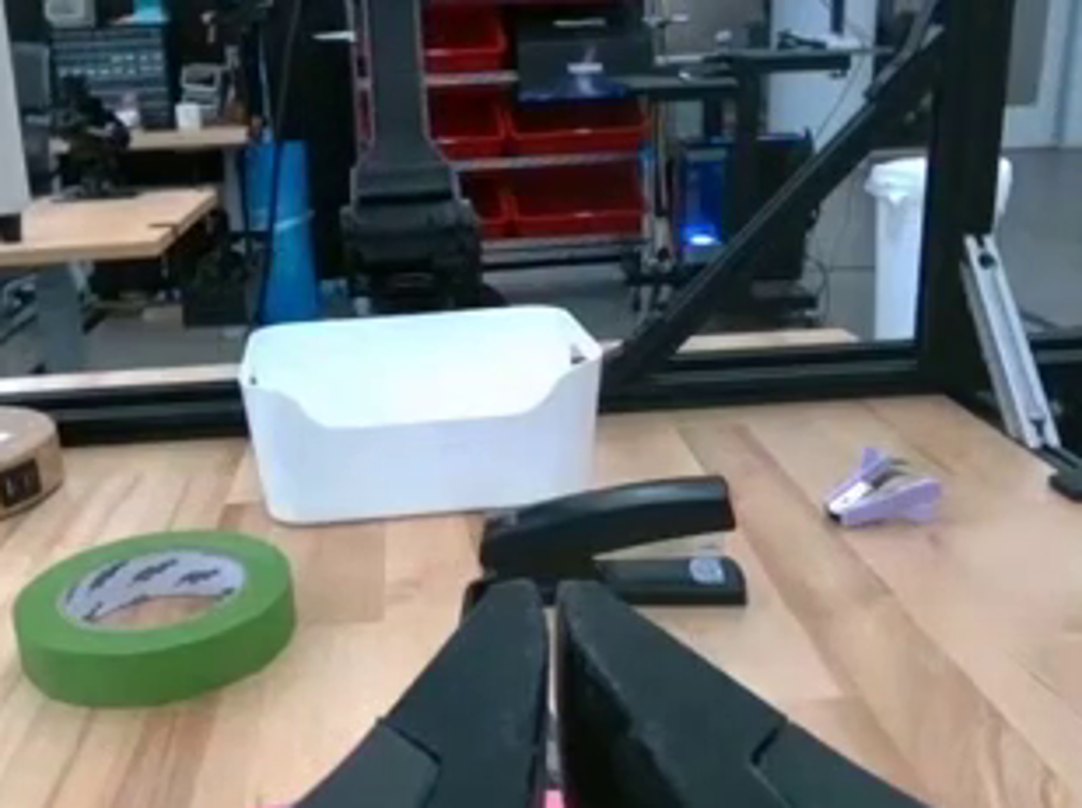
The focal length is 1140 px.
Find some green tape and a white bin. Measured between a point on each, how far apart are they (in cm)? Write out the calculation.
Green tape: at (96, 662), depth ~ 45.0 cm
White bin: at (477, 428), depth ~ 60.1 cm
Gap across the image ~ 18.2 cm
Depth gap = 60.1 - 45.0 = 15.1 cm
Total distance = sqrt(gap across the image**2 + depth gap**2) = sqrt(18.2**2 + 15.1**2) = 23.6 cm
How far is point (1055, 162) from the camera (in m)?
5.252
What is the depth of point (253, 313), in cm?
229.7
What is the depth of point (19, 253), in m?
1.977
